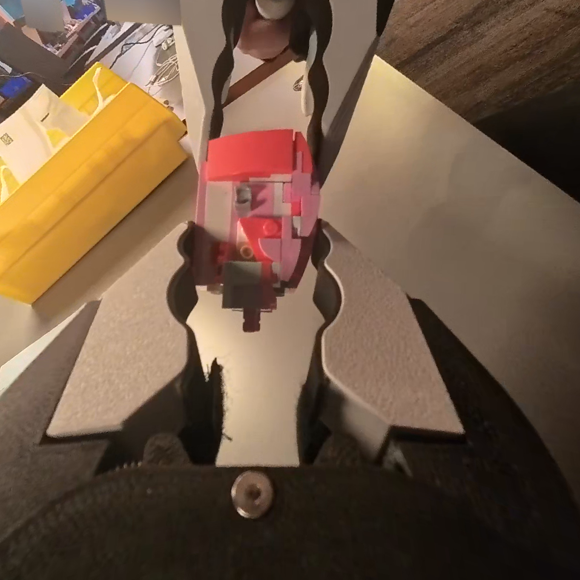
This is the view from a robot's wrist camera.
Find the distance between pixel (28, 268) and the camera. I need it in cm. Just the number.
36
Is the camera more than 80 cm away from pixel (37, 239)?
No.
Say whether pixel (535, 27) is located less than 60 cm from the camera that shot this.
No.
